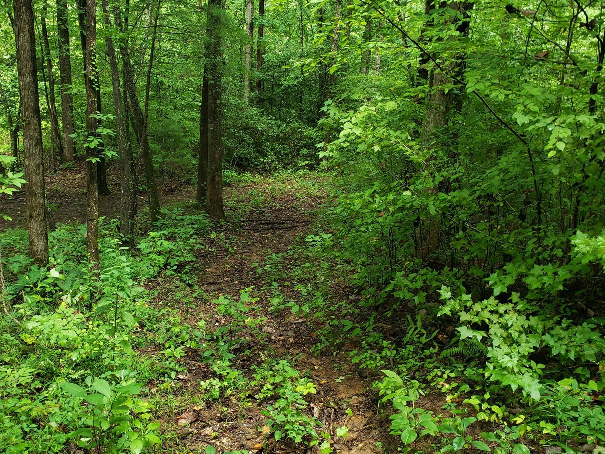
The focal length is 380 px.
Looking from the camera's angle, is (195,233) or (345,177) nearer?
(345,177)

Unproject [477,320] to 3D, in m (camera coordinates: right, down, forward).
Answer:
(1.56, 0.84, 3.53)

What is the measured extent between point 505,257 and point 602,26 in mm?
2369

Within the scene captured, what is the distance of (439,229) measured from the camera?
17.2 ft

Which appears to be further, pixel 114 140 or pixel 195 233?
pixel 114 140

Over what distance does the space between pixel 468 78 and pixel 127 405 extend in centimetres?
410

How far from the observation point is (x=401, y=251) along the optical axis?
5773mm

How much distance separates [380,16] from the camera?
4018 millimetres

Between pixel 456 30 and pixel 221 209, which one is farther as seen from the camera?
pixel 221 209

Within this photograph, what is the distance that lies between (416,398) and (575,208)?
227cm

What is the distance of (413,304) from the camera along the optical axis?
545cm

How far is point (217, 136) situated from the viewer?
35.3 ft

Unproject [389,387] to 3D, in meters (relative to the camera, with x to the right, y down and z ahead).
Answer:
(0.83, 1.55, 3.76)

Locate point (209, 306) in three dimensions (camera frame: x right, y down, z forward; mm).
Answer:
(-1647, 1400, 6613)

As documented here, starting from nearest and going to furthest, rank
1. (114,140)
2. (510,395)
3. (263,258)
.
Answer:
1. (510,395)
2. (263,258)
3. (114,140)

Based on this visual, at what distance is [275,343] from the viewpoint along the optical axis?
18.1 feet

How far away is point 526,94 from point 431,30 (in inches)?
45.9

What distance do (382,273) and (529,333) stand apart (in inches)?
99.7

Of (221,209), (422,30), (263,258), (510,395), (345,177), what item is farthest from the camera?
(221,209)

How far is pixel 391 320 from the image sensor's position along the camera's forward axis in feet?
17.9

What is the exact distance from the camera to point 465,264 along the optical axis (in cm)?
499

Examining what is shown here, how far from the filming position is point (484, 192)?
163 inches

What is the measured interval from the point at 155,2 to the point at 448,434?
984 cm
